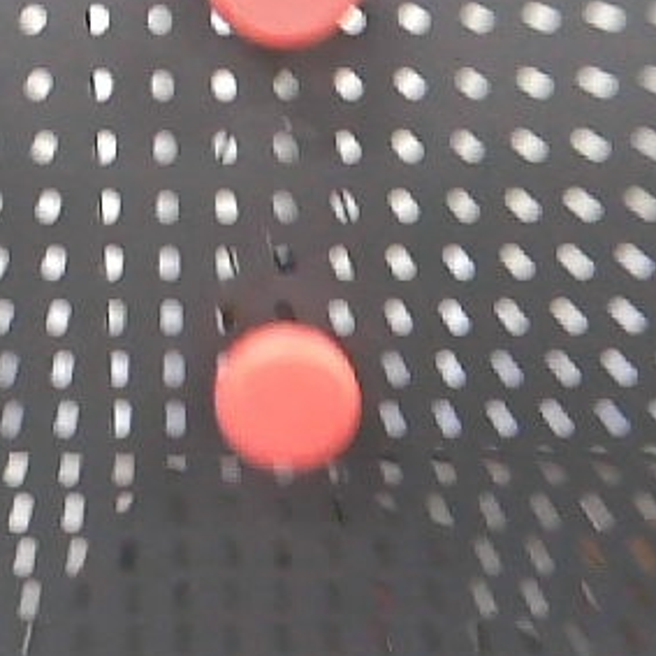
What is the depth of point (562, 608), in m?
0.363
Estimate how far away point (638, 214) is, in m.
0.306
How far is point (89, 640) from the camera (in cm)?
36.7
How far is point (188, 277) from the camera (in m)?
0.315
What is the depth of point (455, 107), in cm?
29.4
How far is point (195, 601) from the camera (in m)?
0.361
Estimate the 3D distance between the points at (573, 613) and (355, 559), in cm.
7.4
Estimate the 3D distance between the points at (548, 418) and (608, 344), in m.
0.027
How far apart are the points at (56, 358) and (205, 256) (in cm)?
5.2
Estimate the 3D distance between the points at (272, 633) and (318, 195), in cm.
14.3
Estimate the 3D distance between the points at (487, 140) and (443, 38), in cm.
2.9
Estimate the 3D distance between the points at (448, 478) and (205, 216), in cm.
10.7
